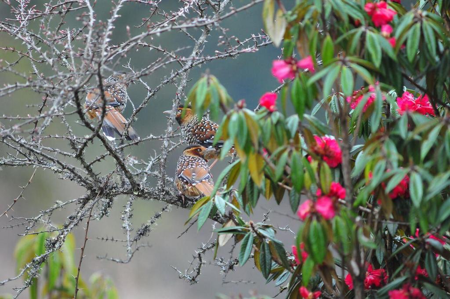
The dark green leaf at column 413, row 41 has a depth from the camera of 2.0 metres.
The green leaf at column 376, row 111 sits 2.0 metres from the camera.
